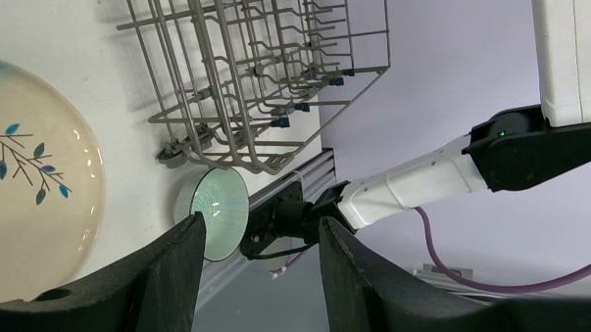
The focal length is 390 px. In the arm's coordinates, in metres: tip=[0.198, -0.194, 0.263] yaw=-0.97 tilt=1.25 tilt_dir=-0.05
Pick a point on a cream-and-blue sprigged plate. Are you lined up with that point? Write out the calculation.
Cream-and-blue sprigged plate: pixel (24, 204)
Going straight down, the gripper lands: left of the picture
Gap right in the picture ≈ 0.040 m
Gap up in the picture ≈ -0.009 m
Picture right, in the arm's axes = (cos(yaw), sin(yaw)) = (cos(-0.97), sin(-0.97)) = (0.565, -0.825)
Picture up, in the arm's axes = (-sin(yaw), cos(yaw)) = (0.825, 0.565)
Move = gap right × picture right + gap up × picture up = 0.040 × (0.565, -0.825) + (-0.009) × (0.825, 0.565) = (0.015, -0.038) m
Target = tip + move = (0.198, -0.194) + (0.015, -0.038) = (0.213, -0.232) m
Length of the move = √(0.015² + (-0.038)²) = 0.041 m
Lined up (within 0.02 m)? 0.041 ≥ 0.02, so no
